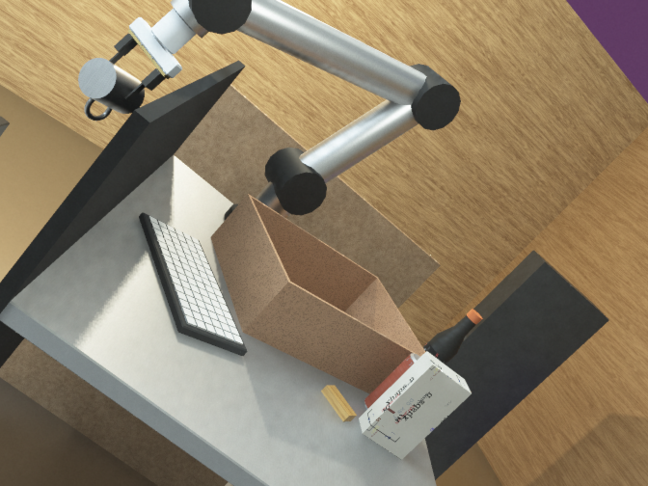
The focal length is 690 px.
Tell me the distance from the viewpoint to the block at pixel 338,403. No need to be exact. Approx. 1.2 m.
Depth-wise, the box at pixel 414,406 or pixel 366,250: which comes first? The box at pixel 414,406.
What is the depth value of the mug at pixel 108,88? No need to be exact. Approx. 1.2 m.
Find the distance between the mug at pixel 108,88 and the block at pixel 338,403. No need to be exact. Approx. 0.7 m.
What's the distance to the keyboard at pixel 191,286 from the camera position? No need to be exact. Approx. 1.1 m.
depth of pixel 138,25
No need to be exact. Approx. 1.3 m.
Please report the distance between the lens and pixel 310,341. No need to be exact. Approx. 1.2 m.
